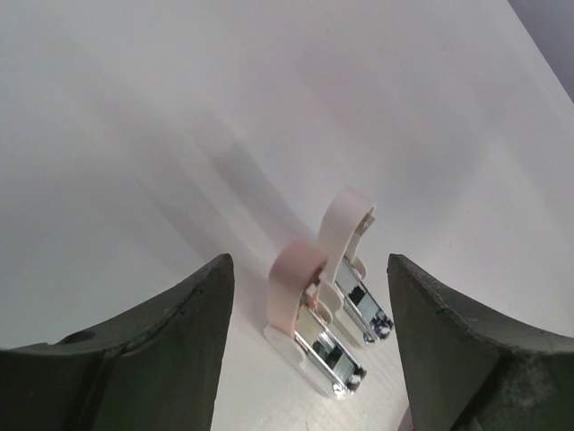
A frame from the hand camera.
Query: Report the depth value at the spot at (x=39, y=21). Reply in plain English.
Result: The range from the camera to the spot at (x=39, y=21) is 19 centimetres.
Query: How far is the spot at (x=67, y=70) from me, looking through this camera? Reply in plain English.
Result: By my estimate, the spot at (x=67, y=70) is 19 centimetres from the camera.
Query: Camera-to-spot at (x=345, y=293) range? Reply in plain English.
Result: Along the camera's viewing axis, the spot at (x=345, y=293) is 21 centimetres out.
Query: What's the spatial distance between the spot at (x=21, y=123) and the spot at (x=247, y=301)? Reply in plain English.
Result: The segment joining the spot at (x=21, y=123) and the spot at (x=247, y=301) has a length of 13 centimetres.
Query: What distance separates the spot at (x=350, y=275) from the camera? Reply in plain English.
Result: The distance between the lens and the spot at (x=350, y=275) is 21 centimetres.
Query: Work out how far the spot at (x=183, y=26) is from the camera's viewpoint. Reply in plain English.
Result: From the lens, the spot at (x=183, y=26) is about 23 centimetres away.
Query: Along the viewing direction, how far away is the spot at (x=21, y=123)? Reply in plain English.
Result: The estimated depth of the spot at (x=21, y=123) from the camera is 18 centimetres.
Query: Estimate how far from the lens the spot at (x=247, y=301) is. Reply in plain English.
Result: From the lens, the spot at (x=247, y=301) is about 20 centimetres away.
